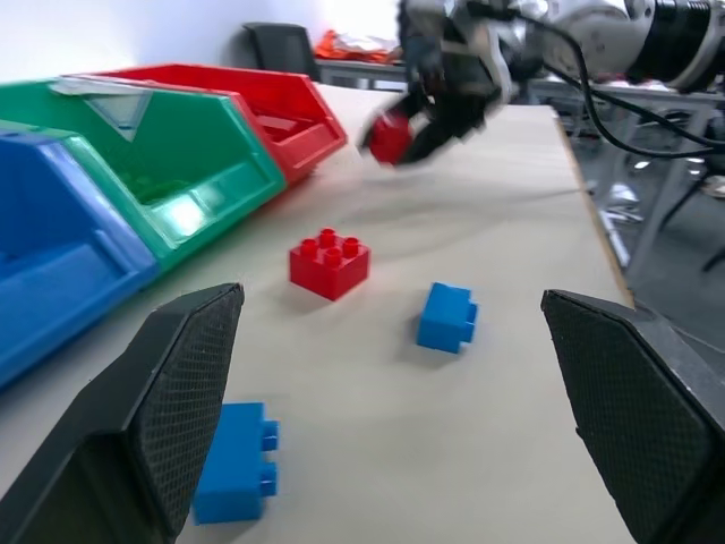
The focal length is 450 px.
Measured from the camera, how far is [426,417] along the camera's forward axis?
160 millimetres

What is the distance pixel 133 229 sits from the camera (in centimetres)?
19.3

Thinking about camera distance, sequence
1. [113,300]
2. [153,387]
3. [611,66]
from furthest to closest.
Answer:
[611,66] > [113,300] > [153,387]

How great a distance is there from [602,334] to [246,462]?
0.100 meters

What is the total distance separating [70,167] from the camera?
0.598 feet

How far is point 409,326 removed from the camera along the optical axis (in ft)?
0.683

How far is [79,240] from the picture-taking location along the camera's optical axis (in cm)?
17.7

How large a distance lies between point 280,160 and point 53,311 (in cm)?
18.3

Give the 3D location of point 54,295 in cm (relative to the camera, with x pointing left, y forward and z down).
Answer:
(10.8, 15.6, 0.8)

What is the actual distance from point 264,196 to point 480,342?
161mm

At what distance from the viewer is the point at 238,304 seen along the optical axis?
0.322 ft

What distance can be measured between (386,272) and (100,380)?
0.640ft

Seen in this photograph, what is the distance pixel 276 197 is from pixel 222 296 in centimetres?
26.3

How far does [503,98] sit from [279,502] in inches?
11.83

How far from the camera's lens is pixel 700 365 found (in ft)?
0.212

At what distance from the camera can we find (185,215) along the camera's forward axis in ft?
0.731

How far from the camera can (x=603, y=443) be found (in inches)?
2.99

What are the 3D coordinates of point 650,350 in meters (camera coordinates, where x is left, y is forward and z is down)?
(-0.044, 0.068, 0.012)

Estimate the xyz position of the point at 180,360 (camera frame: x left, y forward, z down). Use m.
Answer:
(0.027, 0.068, 0.013)

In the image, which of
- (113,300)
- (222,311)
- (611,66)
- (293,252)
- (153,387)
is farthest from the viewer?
(611,66)

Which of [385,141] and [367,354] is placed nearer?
[367,354]

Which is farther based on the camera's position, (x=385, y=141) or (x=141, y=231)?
(x=385, y=141)
